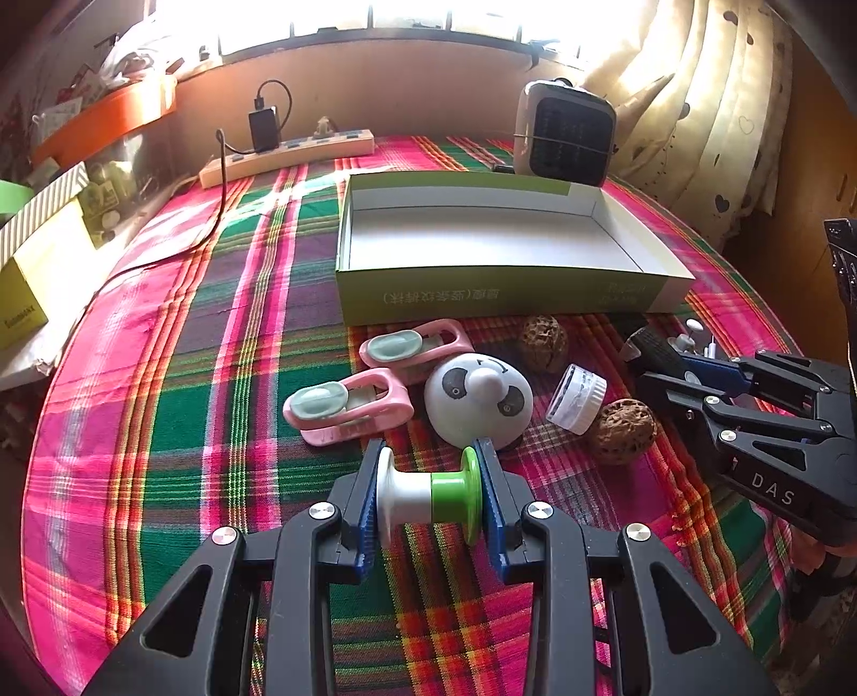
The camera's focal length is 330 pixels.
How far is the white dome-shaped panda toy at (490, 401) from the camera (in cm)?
13.3
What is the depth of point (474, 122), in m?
0.500
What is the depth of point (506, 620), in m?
0.089
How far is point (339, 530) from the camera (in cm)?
7.1
